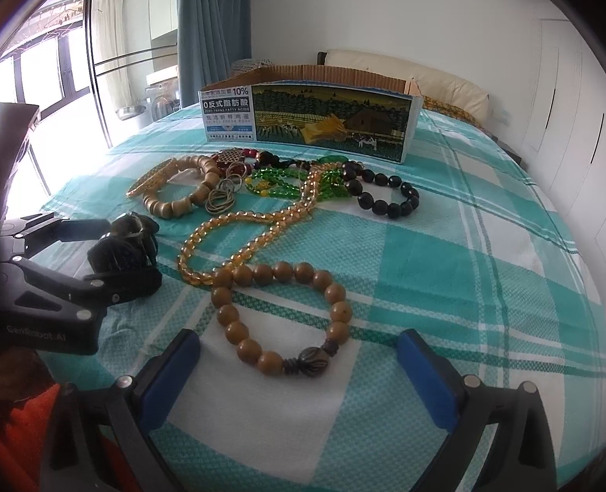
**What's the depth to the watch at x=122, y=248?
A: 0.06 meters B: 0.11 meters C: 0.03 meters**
B: 0.11 meters

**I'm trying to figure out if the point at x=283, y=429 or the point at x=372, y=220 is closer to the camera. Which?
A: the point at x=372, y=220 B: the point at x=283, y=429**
B: the point at x=283, y=429

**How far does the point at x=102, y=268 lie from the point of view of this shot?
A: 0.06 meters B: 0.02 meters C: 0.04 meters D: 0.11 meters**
D: 0.11 meters

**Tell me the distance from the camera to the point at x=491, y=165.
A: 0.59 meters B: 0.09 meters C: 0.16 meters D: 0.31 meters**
D: 0.31 meters

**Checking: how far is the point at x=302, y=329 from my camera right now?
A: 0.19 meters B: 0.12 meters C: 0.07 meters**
B: 0.12 meters

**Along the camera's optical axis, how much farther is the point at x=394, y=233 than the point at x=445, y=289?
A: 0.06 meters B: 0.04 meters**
B: 0.04 meters

